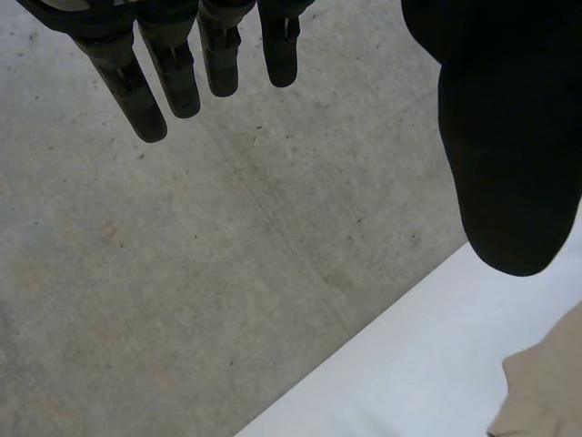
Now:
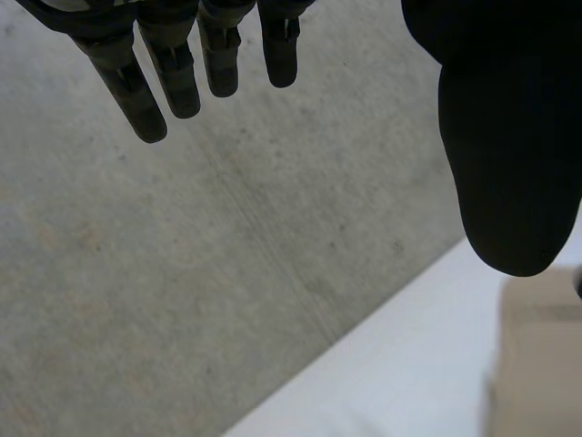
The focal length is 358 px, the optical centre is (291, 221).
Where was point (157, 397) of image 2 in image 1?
[182, 389]
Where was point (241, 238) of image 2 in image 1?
[259, 232]
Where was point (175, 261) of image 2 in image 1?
[195, 257]
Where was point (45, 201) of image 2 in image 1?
[70, 201]
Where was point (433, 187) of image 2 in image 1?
[449, 178]
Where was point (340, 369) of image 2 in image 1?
[361, 359]
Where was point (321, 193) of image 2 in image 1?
[337, 187]
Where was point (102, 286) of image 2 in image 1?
[126, 282]
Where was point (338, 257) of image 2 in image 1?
[356, 249]
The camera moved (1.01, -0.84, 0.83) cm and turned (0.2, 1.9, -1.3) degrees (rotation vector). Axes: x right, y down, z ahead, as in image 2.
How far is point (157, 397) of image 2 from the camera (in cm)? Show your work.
Same point in image 1: (182, 389)
Lens distortion: small
With the camera's turn undone = (182, 389) rotated by (-0.2, -1.9, 1.3) degrees = (165, 390)
Parallax in x = 165 - 157 = 8 px, too small to triangulate
Depth ≈ 58.0 cm
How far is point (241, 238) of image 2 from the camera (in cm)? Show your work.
Same point in image 1: (259, 232)
Lens distortion: small
With the camera's turn undone = (259, 232) rotated by (-0.2, -1.9, 1.3) degrees = (247, 232)
Parallax in x = 247 - 241 = 6 px, too small to triangulate
Depth ≈ 64.6 cm
